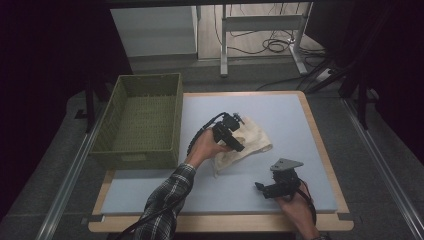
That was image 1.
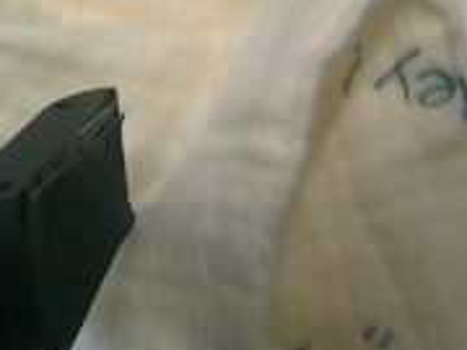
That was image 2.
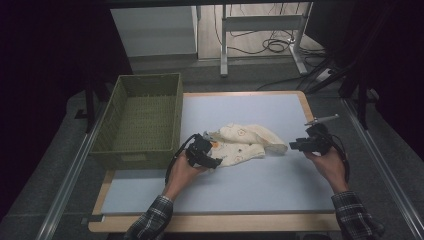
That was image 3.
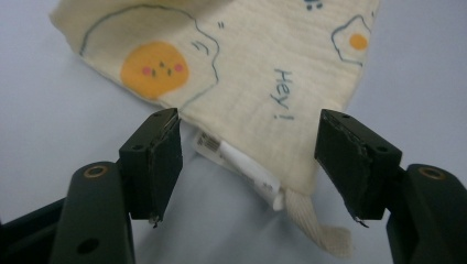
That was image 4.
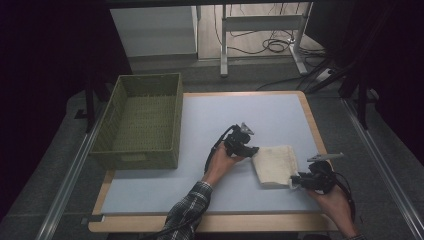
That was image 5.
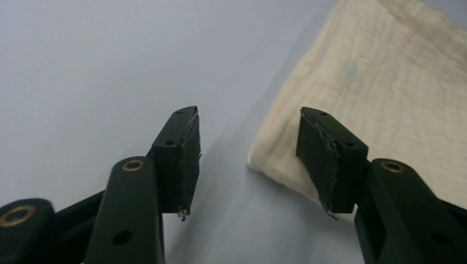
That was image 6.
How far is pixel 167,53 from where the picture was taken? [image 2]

In camera coordinates, pixel 167,53 has a depth of 138 mm.

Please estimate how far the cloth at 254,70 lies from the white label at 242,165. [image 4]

The distance of the cloth at 254,70 from the white label at 242,165 is about 53 mm.

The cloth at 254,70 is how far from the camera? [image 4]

The cloth at 254,70 sits 124 mm from the camera.

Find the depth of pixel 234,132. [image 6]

Seen from the camera, pixel 234,132 lies at a depth of 137 mm.

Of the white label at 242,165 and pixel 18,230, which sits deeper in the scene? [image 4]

In terms of distance to the camera, between the white label at 242,165 and pixel 18,230 the larger belongs to the white label at 242,165.

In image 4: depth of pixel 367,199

The camera's distance to pixel 367,199 comes out to 73 mm.

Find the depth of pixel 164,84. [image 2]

The picture puts pixel 164,84 at a depth of 136 mm.

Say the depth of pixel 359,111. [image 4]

The picture puts pixel 359,111 at a depth of 132 mm.

